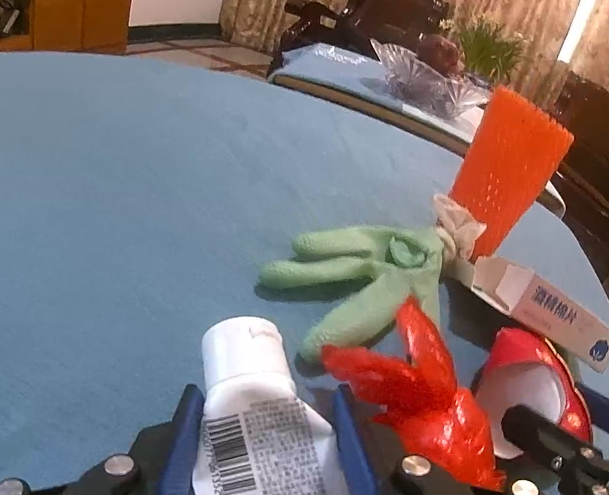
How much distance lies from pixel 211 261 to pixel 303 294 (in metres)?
0.054

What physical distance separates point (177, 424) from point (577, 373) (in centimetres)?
28.9

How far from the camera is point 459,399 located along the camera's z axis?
13.1 cm

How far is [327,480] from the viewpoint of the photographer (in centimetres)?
9.4

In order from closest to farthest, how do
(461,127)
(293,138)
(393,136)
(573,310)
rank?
(573,310), (293,138), (393,136), (461,127)

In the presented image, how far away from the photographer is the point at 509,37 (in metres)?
1.663

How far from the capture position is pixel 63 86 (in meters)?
0.370

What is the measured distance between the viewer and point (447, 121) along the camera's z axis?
659 millimetres

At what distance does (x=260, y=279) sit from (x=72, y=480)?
5.32 inches

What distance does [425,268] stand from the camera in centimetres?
21.8

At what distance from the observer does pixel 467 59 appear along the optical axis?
1840mm

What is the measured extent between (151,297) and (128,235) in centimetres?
5.1

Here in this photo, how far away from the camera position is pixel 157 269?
189 millimetres

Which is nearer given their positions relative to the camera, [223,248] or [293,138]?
[223,248]

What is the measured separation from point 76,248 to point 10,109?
0.276 meters

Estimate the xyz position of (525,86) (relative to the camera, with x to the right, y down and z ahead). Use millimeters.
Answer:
(1521, -1154, 2109)

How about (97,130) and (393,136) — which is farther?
(393,136)

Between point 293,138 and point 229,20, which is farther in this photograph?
point 229,20

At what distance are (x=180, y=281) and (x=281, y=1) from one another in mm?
3532

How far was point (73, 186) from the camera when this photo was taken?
22.5cm

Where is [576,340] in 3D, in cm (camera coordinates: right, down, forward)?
(18.1, 5.1, 19.5)

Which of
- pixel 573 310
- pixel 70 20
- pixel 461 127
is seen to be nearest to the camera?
pixel 573 310

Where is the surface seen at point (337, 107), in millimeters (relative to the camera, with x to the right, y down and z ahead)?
(47, -191, 488)
